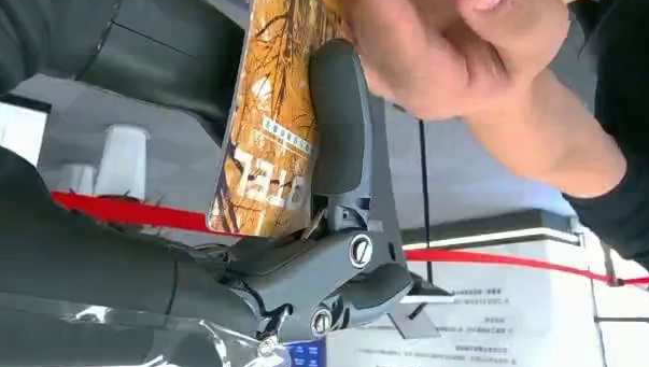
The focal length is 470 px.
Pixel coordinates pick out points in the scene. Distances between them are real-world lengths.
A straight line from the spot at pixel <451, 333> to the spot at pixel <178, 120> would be 13.0ft long.
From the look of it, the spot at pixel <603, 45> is 2.4ft from the camera.
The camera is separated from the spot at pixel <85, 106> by 7.9ft.
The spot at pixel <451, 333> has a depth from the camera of 17.1ft.
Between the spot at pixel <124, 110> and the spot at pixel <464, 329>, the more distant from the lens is the spot at pixel <464, 329>.
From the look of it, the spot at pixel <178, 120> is 8.5ft from the camera.
